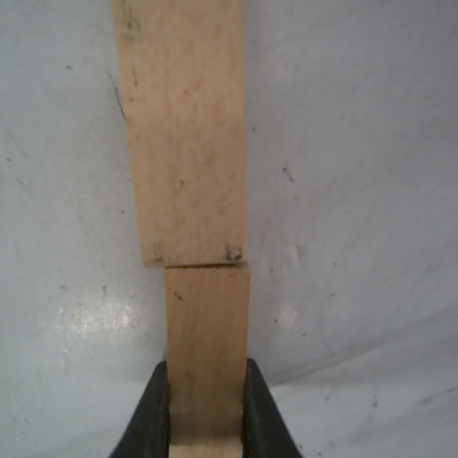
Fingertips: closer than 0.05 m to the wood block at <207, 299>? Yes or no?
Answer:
Yes
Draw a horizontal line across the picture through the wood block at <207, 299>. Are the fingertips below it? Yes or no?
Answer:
Yes
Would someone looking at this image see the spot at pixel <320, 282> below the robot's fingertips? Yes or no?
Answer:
No
